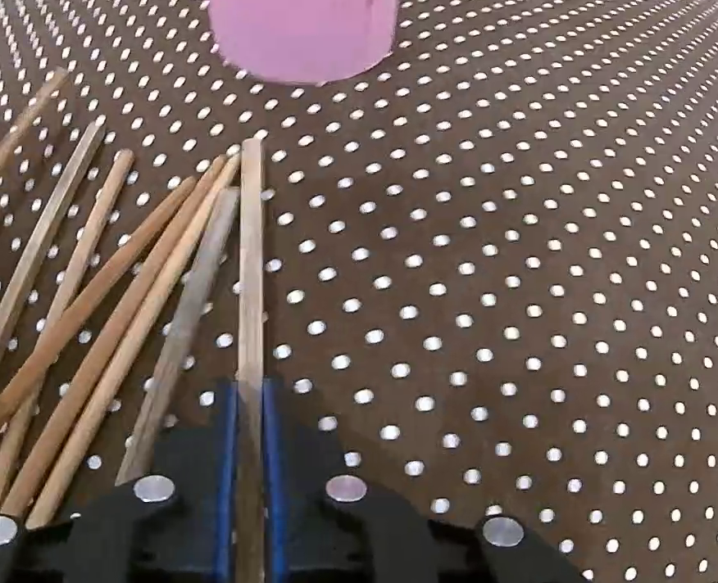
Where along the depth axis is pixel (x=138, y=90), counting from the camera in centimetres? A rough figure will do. I'd estimate 19cm.
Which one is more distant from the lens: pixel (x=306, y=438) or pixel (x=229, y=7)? That's pixel (x=229, y=7).
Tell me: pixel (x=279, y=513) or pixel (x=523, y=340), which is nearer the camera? pixel (x=279, y=513)
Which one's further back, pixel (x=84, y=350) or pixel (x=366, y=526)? pixel (x=84, y=350)
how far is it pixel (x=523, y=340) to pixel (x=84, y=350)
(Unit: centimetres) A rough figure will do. Somewhere around 13cm.
